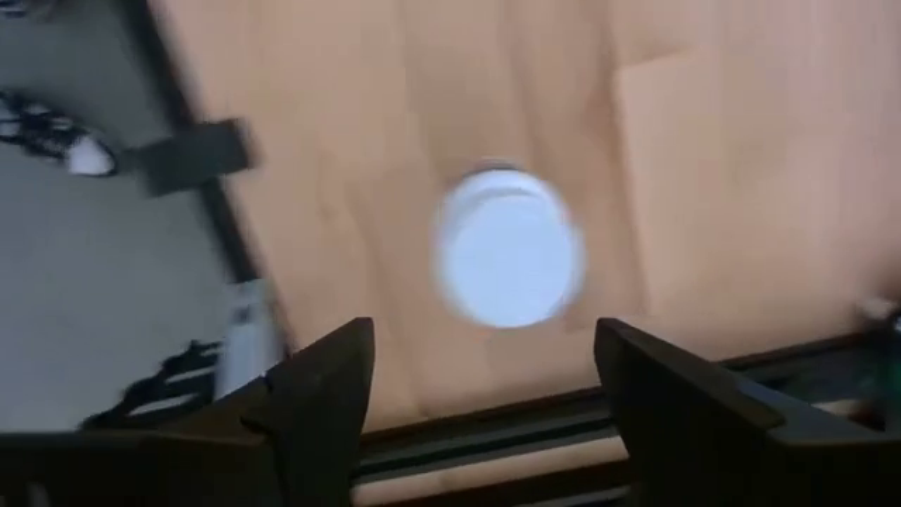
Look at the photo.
Q1. How far past the fingertips, in the pointing direction, is the upright bottle at 508,254?
A1. 3 cm

